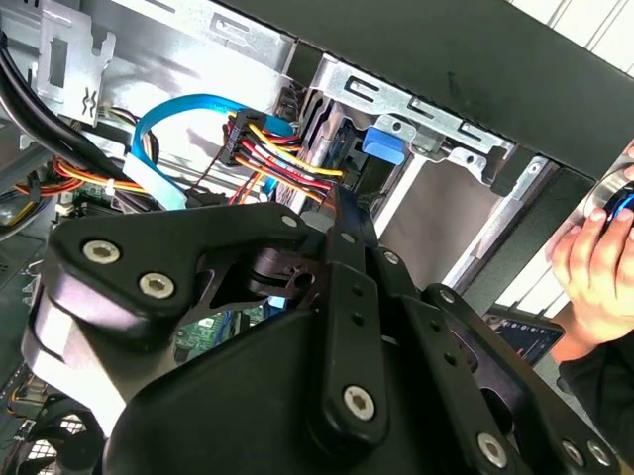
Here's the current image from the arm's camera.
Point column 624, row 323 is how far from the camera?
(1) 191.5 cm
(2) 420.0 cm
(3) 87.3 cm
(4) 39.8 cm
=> (4)
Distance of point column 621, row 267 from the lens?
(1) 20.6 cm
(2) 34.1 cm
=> (2)
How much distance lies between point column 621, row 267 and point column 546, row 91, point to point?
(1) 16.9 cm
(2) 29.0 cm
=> (2)
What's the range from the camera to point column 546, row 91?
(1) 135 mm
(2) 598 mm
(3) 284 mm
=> (1)
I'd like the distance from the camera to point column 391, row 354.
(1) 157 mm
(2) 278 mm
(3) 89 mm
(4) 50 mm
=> (3)
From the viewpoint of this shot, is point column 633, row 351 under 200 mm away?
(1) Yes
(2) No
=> (2)
